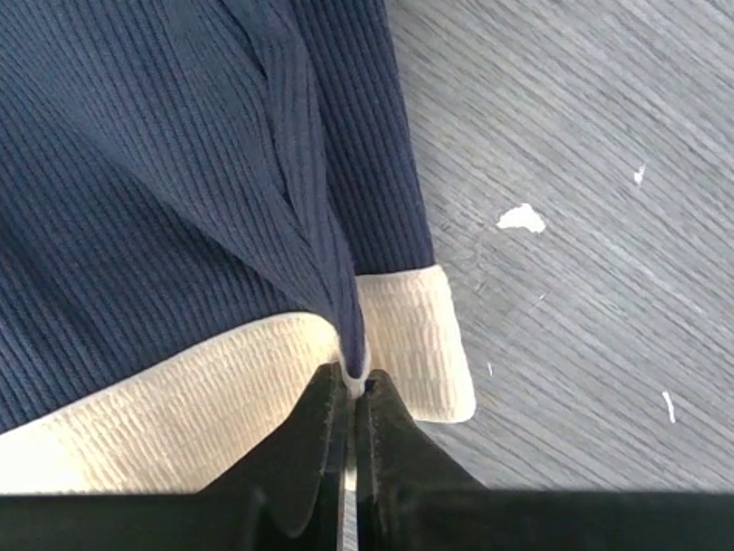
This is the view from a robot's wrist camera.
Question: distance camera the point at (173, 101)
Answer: Roughly 132 mm.

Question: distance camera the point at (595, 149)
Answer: Roughly 148 mm.

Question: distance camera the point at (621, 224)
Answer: Roughly 154 mm.

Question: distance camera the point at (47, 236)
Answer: Roughly 138 mm.

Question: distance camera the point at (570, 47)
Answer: Roughly 141 mm.

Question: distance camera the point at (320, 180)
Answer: Roughly 135 mm.

